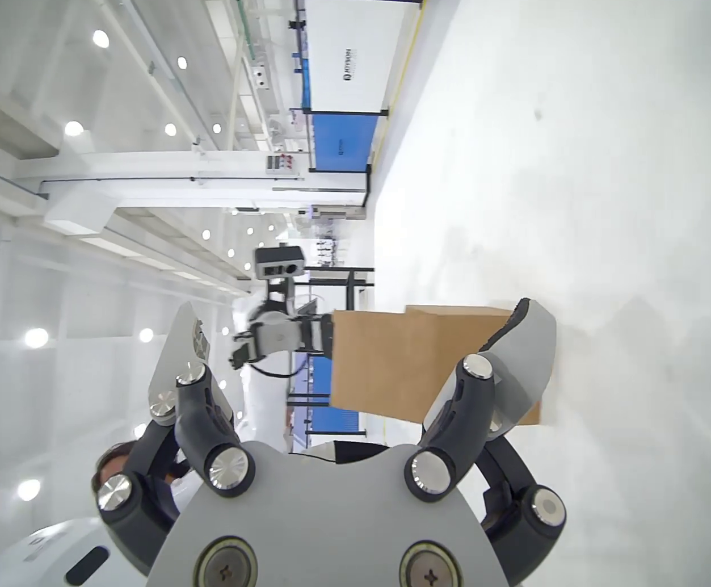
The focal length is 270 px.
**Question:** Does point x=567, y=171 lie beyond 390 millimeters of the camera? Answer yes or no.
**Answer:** no

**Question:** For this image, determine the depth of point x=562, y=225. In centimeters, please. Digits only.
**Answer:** 17.3

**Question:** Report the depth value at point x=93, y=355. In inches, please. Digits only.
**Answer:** 139.9

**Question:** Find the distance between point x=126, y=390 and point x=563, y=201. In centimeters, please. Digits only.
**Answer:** 549.5

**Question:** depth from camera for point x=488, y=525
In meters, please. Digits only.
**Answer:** 0.072

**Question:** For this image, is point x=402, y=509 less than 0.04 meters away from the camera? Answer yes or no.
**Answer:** no

